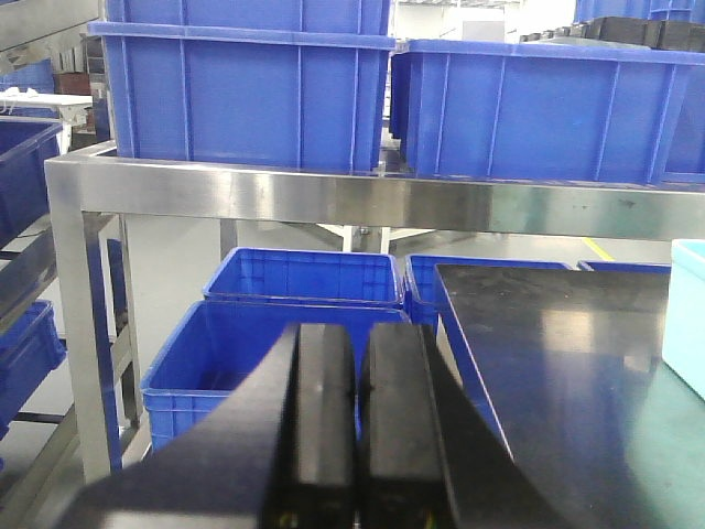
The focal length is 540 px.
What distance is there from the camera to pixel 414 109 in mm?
678

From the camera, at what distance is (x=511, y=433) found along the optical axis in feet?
1.181

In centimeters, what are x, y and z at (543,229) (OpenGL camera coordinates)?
(24.1, 1.2, -64.6)

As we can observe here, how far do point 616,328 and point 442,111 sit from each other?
1.016 ft

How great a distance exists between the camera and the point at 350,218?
24.98 inches

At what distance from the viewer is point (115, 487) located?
0.062 metres

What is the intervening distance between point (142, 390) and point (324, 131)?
48.1 centimetres

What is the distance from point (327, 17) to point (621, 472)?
523 mm

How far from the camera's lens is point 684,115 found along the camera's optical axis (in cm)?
77.7

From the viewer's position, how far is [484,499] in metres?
0.067

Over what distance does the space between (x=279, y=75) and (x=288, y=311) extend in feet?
1.766

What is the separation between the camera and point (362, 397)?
98 mm

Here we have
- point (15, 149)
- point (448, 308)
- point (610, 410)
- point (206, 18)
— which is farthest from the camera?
point (15, 149)

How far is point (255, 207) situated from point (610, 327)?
0.388 metres

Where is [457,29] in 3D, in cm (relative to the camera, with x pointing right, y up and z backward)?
(17.4, 31.1, -80.5)

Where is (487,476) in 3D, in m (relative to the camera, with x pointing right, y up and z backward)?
(0.020, -0.031, -0.072)

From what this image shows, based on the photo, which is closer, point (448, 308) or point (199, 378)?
point (448, 308)

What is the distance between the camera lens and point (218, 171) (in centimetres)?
61.3

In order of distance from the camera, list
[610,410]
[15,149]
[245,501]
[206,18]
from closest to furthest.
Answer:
[245,501]
[610,410]
[206,18]
[15,149]

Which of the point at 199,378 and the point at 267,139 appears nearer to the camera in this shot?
the point at 267,139

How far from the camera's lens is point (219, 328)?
1.052m

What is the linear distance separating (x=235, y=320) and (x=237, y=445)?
1002 mm

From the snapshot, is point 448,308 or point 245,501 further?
point 448,308
